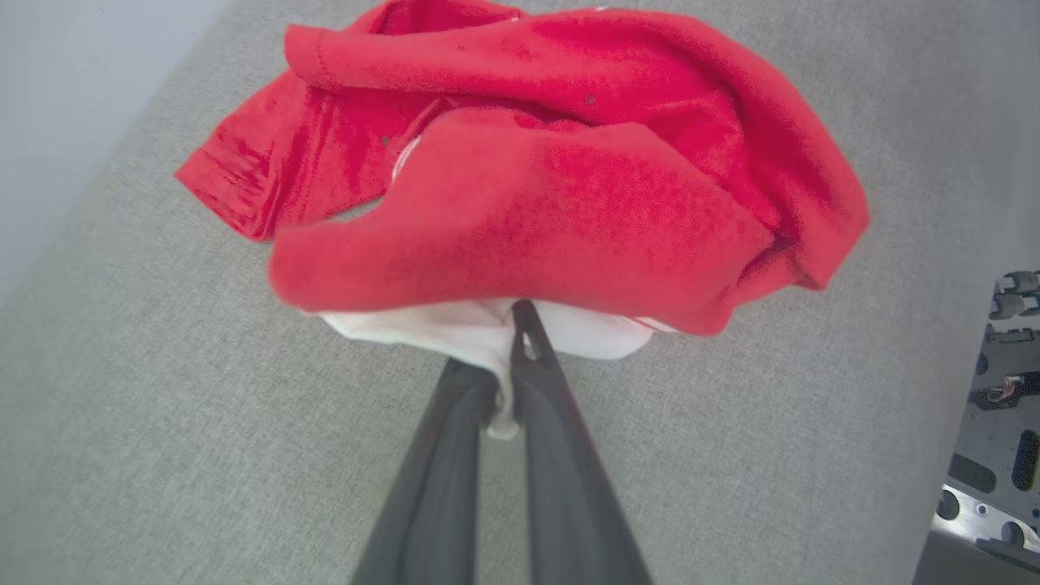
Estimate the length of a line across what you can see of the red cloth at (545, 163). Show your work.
True size: about 27.1 cm
Opposite edges: (206, 143), (857, 183)
Apparent size = sqrt((857 - 206)^2 + (183 - 143)^2) = 652 px
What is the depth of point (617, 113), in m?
0.140
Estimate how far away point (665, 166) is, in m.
0.109
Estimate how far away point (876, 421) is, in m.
0.177
